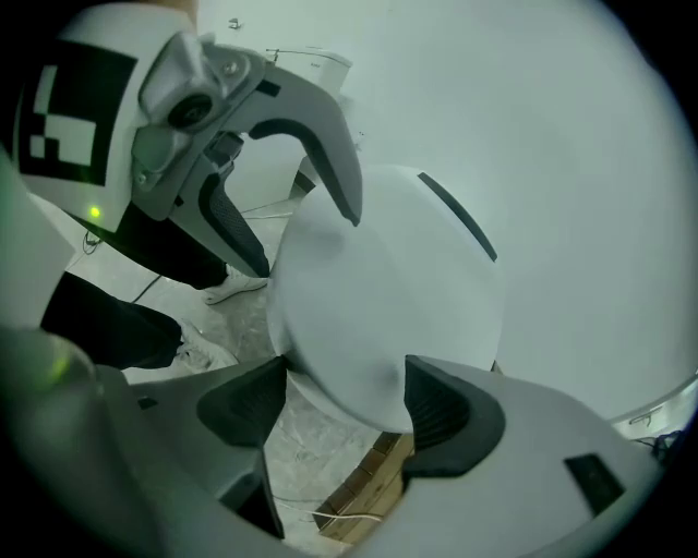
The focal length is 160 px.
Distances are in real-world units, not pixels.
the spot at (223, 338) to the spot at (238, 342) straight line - 5.7 centimeters
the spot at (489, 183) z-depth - 42.3 centimeters
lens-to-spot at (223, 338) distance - 46.5 centimeters
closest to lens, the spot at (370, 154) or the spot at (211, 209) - the spot at (211, 209)
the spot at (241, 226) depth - 11.4 centimeters
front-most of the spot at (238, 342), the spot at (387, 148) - the spot at (238, 342)
